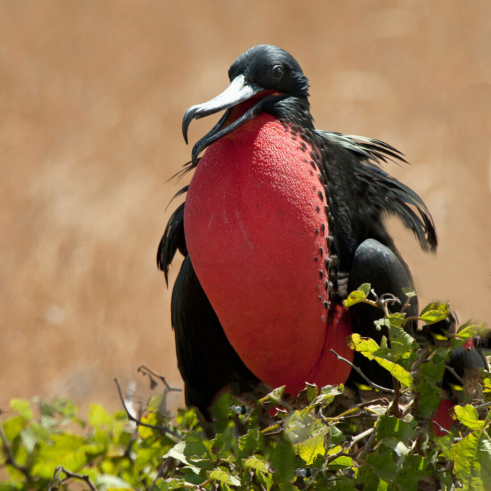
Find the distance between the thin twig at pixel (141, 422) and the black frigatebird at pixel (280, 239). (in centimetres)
23.2 cm.

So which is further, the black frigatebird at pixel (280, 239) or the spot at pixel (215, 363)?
The spot at pixel (215, 363).

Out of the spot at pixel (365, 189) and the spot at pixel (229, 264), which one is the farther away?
The spot at pixel (365, 189).

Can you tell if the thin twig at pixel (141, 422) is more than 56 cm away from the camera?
Yes.

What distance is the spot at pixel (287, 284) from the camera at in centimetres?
97.7 cm.

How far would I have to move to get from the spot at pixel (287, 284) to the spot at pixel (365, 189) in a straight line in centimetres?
20.0 cm.

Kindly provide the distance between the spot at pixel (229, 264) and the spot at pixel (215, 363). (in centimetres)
21.2 cm.

